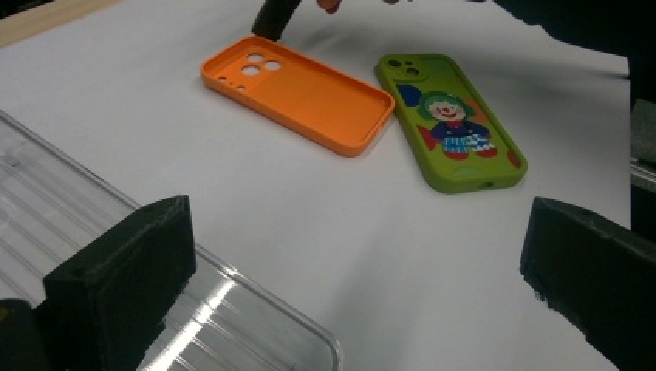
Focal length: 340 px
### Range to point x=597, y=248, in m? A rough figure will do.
0.07 m

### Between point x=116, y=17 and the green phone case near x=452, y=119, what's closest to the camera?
the green phone case near x=452, y=119

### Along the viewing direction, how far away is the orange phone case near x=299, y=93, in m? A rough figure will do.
0.28 m

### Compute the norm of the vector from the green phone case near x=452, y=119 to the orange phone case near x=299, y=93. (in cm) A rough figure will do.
13 cm

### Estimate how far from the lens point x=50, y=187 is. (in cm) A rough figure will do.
21 cm

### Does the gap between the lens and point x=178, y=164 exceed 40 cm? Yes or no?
no

